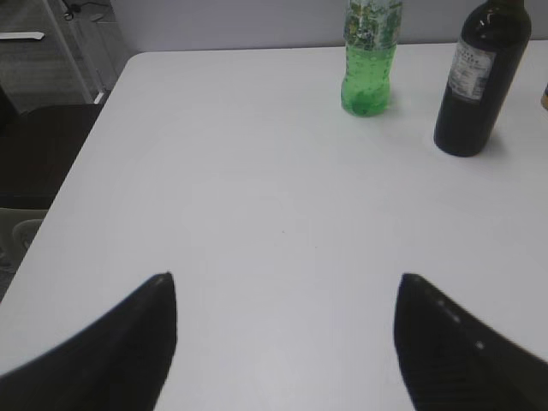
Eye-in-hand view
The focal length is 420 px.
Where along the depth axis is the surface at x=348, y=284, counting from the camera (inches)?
15 inches
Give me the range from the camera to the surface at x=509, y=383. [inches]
3 inches
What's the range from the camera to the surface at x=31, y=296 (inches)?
15 inches
